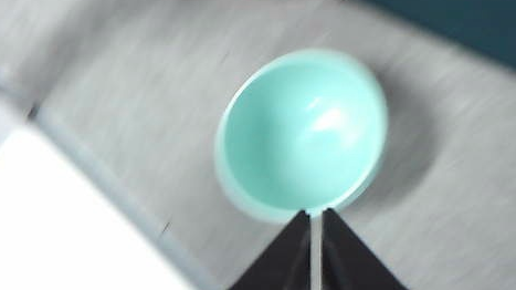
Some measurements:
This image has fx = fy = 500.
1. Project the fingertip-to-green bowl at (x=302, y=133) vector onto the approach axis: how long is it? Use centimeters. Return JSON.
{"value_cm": 24.6}
